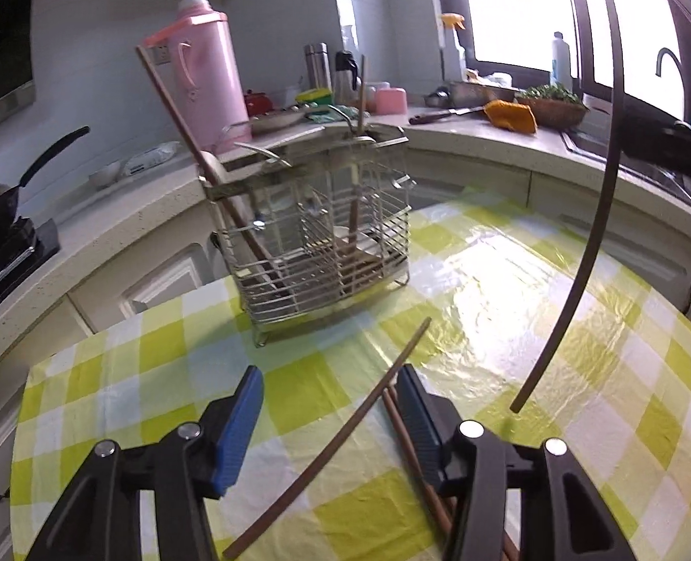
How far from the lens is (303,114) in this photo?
0.662 m

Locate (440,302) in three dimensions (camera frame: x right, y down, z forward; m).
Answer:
(0.092, 0.020, 0.282)

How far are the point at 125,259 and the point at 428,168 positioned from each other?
1.840 feet

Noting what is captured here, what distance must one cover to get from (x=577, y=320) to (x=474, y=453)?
269 mm

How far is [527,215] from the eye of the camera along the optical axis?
1.380 feet

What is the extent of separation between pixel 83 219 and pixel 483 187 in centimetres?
75.9

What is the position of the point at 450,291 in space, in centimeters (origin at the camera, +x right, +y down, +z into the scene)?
(10.6, 1.0, 29.4)

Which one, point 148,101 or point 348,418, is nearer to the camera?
point 348,418

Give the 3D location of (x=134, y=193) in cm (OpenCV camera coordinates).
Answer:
(-38.1, -16.6, 43.7)

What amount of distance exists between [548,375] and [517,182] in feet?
1.298

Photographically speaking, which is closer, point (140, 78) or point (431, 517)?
point (431, 517)

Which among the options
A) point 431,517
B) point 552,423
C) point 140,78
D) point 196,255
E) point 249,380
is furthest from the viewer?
point 140,78

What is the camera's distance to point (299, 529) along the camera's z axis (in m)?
0.134

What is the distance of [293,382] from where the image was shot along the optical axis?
0.737ft

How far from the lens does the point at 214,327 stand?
28.2 cm

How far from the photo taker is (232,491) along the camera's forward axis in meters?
0.154

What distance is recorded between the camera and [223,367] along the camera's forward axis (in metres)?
0.241

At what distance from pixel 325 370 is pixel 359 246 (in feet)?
0.378

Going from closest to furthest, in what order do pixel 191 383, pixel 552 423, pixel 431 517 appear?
pixel 431 517 → pixel 552 423 → pixel 191 383

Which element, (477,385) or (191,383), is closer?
(477,385)

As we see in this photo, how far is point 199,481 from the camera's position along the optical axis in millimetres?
56

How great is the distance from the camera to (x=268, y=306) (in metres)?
0.245

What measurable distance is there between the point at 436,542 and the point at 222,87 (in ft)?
2.293
